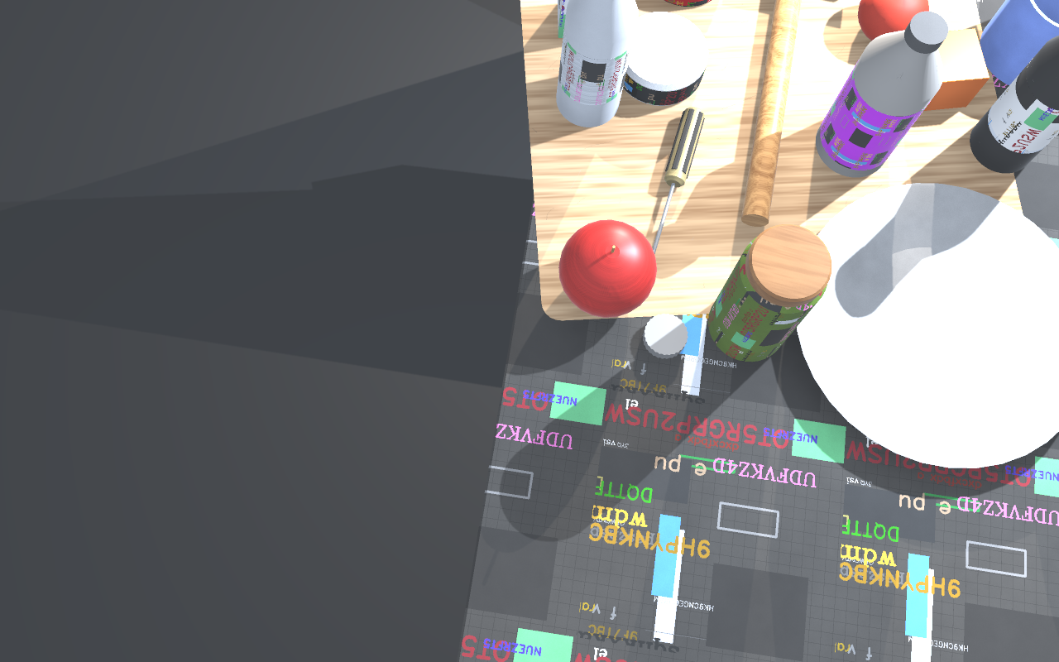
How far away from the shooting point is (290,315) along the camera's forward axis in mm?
1720

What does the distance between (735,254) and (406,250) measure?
0.858 m

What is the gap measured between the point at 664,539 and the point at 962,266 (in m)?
0.373

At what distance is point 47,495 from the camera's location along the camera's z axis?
1618 mm

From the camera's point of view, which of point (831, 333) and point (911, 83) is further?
point (831, 333)

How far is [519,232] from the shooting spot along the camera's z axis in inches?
70.06

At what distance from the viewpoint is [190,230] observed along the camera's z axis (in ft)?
5.770

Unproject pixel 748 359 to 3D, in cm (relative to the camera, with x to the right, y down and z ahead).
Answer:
(18.9, 2.5, 95.3)

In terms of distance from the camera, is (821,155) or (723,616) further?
(821,155)

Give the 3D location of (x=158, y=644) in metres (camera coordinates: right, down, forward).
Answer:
(-0.525, 0.443, 1.559)

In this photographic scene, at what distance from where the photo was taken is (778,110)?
3.338 ft

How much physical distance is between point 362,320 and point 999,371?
101.2 cm

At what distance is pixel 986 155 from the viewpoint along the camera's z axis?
1.022m

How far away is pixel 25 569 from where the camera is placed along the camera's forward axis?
5.196 feet

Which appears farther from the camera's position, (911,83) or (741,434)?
(741,434)

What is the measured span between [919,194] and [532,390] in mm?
397

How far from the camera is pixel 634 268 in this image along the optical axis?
2.989 ft
